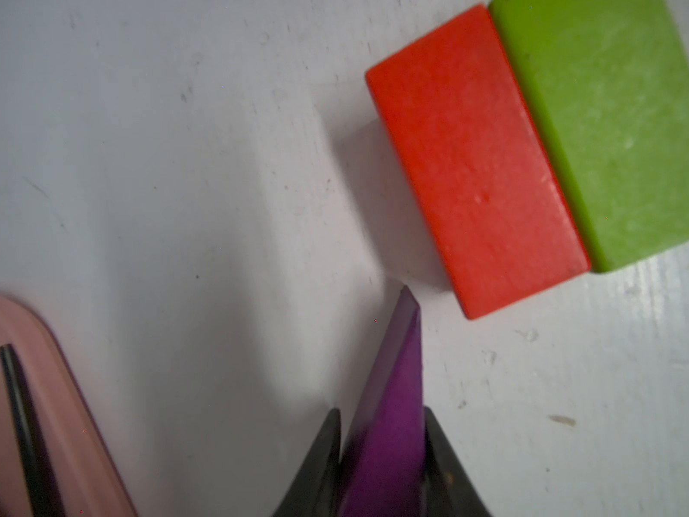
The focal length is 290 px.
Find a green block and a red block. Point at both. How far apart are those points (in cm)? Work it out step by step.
Green block: at (614, 99), depth ≈ 5.9 cm
Red block: at (450, 104), depth ≈ 6.3 cm
Gap in the image plane ≈ 3.2 cm
Depth gap = 6.3 - 5.9 = 0.4 cm
Straight-line distance = sqrt(gap in the image plane^2 + depth gap^2) = sqrt(3.2^2 + 0.4^2) = 3.2 cm
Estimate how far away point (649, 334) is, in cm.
8.9
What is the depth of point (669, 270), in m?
0.09
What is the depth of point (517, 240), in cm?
6.4
